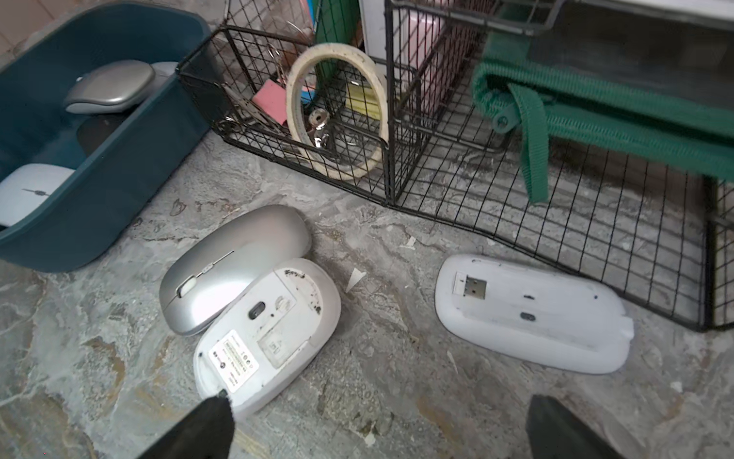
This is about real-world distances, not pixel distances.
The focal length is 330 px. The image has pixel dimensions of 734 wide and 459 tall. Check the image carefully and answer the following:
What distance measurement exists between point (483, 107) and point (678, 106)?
0.082 meters

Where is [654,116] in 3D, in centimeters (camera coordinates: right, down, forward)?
(12.5, -4.6, 13.4)

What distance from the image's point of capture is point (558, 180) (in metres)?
0.257

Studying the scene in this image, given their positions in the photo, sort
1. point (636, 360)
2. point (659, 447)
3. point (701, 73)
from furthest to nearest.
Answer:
1. point (636, 360)
2. point (659, 447)
3. point (701, 73)

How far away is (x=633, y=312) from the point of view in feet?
0.676

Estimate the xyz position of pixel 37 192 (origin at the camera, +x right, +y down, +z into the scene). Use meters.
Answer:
(-0.272, -0.029, 0.284)

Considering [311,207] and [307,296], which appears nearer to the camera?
[307,296]

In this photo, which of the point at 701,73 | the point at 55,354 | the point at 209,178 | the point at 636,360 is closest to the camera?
the point at 701,73

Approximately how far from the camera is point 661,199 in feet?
0.789

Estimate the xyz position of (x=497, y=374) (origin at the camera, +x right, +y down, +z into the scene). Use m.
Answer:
(0.083, 0.085, 0.201)

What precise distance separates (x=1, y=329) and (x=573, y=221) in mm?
441

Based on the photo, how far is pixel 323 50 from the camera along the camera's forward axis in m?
0.233

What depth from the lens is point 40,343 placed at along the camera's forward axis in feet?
0.820

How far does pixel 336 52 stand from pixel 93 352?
0.262 metres

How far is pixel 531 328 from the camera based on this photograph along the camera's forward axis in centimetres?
18.6

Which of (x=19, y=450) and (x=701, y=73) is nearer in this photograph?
(x=701, y=73)

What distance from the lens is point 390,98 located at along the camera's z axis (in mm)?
173

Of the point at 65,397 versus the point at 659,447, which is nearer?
the point at 659,447

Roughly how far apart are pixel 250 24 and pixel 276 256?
0.337m

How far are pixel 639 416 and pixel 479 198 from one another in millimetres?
163

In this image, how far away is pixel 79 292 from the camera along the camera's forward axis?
267mm

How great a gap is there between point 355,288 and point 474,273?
0.085 meters

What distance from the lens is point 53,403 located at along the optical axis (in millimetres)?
228
